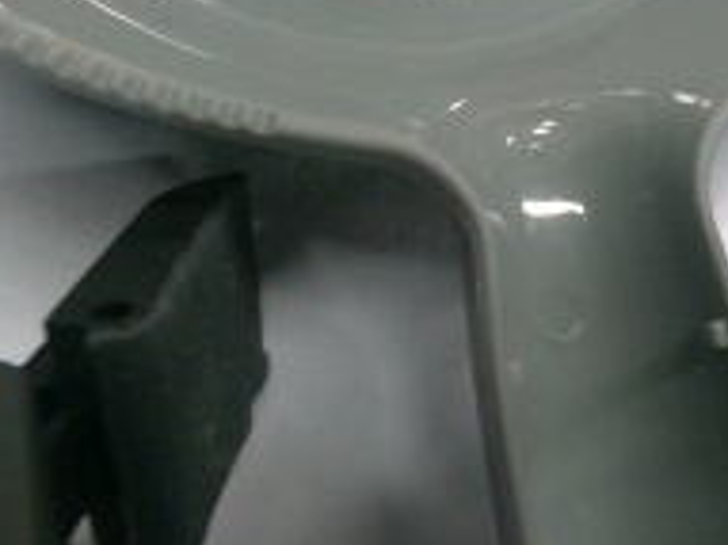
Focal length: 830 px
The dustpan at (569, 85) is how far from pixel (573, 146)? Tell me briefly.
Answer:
I'd say 9 millimetres.
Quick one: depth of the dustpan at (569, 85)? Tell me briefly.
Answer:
I'd estimate 103 millimetres.
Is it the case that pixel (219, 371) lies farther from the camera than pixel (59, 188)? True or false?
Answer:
False.
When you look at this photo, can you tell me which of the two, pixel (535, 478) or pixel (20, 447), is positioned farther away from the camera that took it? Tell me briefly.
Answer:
I think pixel (535, 478).
